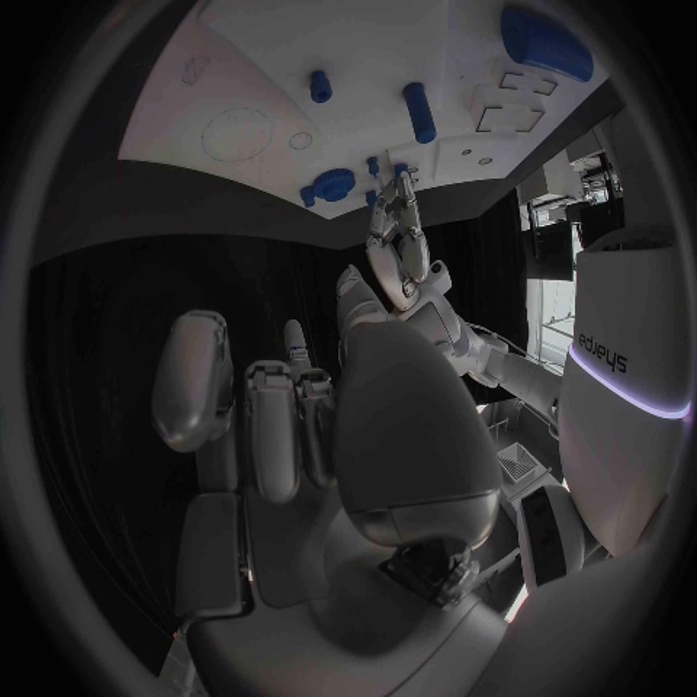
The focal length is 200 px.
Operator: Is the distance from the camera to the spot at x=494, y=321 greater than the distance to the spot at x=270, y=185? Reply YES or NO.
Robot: YES
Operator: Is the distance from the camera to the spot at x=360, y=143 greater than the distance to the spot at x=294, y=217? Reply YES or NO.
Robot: NO
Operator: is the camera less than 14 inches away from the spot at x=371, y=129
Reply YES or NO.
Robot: YES
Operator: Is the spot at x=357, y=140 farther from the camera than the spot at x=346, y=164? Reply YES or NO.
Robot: NO
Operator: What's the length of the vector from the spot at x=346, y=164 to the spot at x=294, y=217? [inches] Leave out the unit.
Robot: 6.4
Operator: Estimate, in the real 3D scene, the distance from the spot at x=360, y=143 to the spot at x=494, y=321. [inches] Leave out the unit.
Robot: 60.3
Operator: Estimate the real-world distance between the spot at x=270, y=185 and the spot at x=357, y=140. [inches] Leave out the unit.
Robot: 4.6
